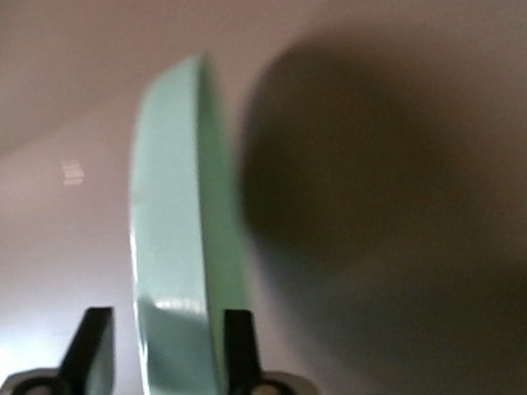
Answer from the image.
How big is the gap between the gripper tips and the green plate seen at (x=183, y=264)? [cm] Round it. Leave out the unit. 2
